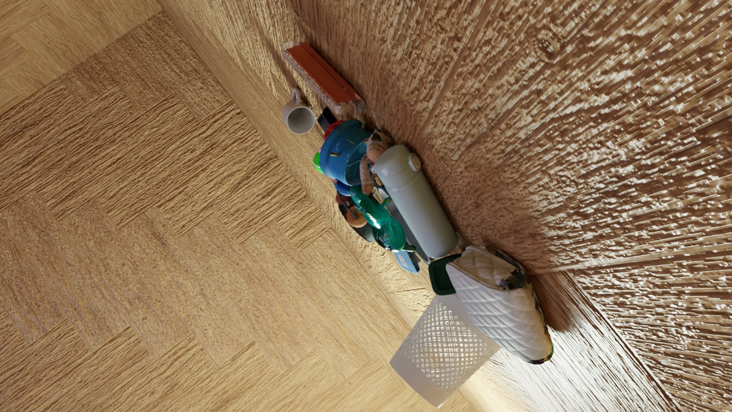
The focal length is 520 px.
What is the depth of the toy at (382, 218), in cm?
96.7
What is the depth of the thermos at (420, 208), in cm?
86.8
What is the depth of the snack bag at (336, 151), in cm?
107.8
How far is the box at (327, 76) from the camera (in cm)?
89.4
